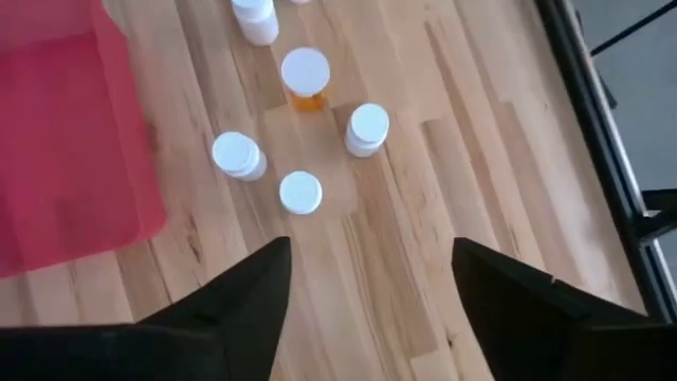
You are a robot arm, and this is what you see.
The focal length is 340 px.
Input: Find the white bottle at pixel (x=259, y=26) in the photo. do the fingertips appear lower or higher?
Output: lower
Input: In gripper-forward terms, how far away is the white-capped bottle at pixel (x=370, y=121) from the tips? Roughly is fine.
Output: approximately 22 cm
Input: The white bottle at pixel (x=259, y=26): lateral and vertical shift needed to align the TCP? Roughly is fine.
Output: 10 cm left, 9 cm up
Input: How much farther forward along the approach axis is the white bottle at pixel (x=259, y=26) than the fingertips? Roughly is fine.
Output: approximately 29 cm
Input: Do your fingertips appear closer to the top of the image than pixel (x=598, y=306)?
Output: yes
